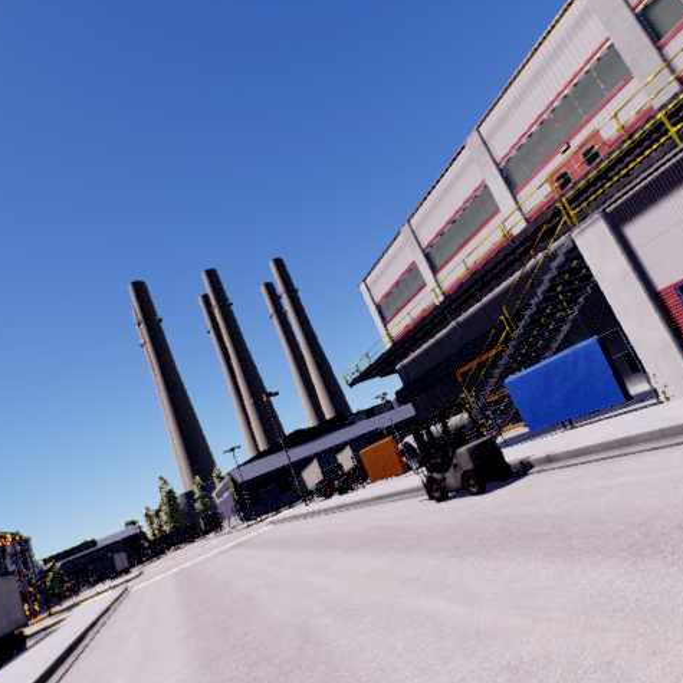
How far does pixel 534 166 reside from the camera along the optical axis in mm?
21939

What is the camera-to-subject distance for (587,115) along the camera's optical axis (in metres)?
19.0

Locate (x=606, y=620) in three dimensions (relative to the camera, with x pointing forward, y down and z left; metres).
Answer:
(3.31, 2.15, -2.05)

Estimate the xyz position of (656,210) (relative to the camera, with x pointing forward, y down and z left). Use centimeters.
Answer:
(1028, -300, -729)

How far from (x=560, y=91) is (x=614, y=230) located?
1218 centimetres

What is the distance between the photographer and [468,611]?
457cm

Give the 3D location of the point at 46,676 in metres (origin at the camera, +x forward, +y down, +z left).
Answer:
(11.26, 8.12, 7.06)

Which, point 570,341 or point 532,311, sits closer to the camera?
point 532,311

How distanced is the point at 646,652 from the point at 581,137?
848 inches

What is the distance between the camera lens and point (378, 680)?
398 centimetres

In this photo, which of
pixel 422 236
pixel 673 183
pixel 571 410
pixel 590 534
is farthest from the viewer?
pixel 422 236

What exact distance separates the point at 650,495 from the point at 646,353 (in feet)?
22.1

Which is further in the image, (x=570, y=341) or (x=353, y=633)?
(x=570, y=341)

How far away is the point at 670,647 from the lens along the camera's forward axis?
2.70m

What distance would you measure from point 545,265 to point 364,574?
18901mm

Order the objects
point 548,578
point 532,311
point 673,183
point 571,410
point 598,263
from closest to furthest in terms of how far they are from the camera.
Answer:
point 548,578
point 673,183
point 598,263
point 571,410
point 532,311

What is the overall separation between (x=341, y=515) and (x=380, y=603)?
15.0m

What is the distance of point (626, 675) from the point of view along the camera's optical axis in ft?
8.69

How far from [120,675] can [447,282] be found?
25.4m

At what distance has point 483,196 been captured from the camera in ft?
82.4

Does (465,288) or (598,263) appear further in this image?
(465,288)

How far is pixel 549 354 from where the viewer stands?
17410 millimetres

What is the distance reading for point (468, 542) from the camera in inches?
279
